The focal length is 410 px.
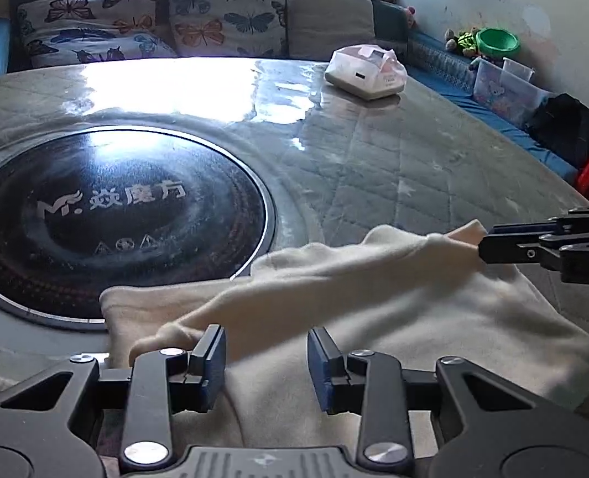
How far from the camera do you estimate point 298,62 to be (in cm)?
65.2

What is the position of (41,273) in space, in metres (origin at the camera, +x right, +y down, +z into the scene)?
(-0.150, 0.021, 0.212)

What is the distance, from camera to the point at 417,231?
322 millimetres

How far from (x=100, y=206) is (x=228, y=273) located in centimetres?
10.9

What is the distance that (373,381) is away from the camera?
0.09m

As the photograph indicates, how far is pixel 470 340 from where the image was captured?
0.20 meters

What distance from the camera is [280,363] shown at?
16.6 centimetres

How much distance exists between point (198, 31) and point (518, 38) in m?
1.78

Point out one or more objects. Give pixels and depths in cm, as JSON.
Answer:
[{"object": "round cooktop", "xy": [110, 223], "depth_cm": 26.0}, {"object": "tabletop", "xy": [403, 157], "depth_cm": 43.3}, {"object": "cream garment", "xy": [375, 317], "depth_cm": 20.3}]

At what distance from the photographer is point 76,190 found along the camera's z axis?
0.910ft

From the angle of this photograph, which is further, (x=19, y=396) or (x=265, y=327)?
(x=265, y=327)

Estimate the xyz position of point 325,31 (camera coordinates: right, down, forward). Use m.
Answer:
(0.176, -1.087, 1.967)

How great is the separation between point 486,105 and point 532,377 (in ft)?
7.16

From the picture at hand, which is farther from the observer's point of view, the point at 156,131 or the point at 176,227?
the point at 156,131

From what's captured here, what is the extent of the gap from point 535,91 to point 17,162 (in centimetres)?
218.0

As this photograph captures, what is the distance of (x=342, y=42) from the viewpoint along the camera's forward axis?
2020mm

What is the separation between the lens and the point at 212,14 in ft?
5.43

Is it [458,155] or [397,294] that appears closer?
[397,294]
